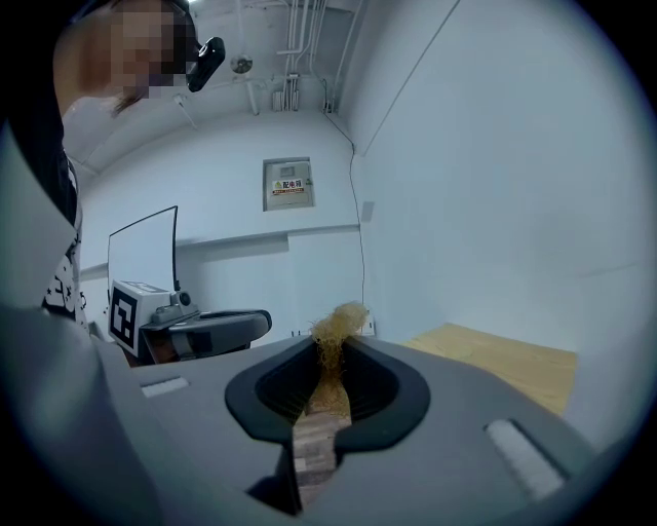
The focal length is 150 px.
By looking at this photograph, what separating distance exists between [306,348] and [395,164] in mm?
1133

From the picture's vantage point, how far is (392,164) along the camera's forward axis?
0.911m

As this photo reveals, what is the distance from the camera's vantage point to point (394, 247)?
104.1cm

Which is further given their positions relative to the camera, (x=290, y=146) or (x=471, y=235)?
(x=290, y=146)

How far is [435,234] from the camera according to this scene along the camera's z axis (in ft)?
2.281

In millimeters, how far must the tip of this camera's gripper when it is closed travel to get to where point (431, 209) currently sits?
845

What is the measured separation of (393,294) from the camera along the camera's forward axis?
110.7 cm

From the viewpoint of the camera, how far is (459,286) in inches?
23.05

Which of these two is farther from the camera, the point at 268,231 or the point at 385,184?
the point at 268,231

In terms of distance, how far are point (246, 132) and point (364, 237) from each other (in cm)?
168.4

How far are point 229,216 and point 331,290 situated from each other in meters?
1.088

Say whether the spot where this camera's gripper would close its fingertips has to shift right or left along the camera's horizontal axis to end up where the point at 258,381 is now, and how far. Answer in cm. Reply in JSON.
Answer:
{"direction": "left", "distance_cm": 2.4}

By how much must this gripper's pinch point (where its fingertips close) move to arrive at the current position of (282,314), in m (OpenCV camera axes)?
(-0.424, 0.425, 1.167)

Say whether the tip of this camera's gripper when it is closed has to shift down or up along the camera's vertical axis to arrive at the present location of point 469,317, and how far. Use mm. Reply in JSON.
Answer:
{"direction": "down", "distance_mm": 204}

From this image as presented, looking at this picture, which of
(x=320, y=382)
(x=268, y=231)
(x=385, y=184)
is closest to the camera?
(x=320, y=382)

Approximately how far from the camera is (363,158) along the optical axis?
1252mm

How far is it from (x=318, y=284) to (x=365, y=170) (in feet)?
3.584

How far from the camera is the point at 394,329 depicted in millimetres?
1118

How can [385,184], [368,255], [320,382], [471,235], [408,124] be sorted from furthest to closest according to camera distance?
[368,255]
[385,184]
[408,124]
[471,235]
[320,382]

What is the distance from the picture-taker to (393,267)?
1.078m

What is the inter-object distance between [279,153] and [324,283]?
1307mm

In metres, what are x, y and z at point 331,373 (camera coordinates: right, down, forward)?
(-0.001, 0.079, 0.094)

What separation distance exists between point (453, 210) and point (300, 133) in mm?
1610

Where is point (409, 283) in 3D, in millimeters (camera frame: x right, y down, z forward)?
(494, 147, 929)

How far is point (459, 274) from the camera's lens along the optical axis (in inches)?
23.02

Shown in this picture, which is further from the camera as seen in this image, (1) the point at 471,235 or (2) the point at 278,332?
(2) the point at 278,332

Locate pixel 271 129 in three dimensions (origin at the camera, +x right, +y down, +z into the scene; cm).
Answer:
(-64.3, -138.1, 129.0)
